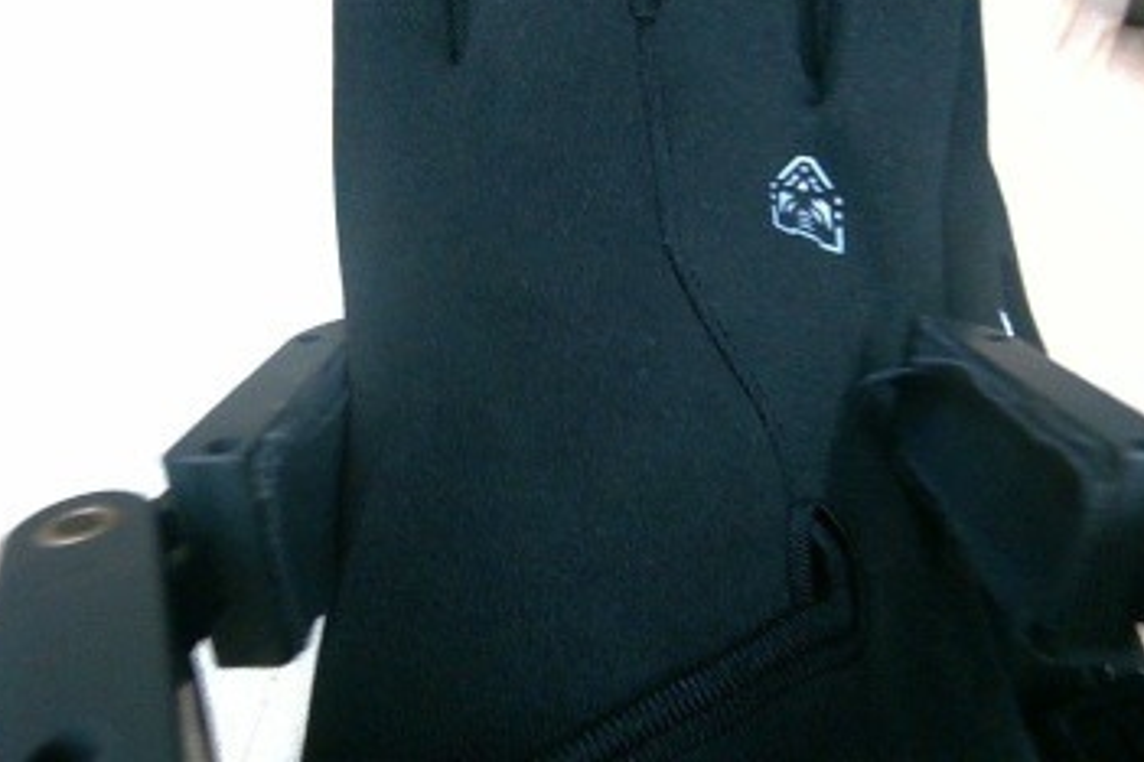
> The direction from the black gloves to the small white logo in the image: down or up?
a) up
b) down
a) up
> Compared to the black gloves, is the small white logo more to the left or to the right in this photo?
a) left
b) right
b) right
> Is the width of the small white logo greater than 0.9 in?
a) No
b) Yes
a) No
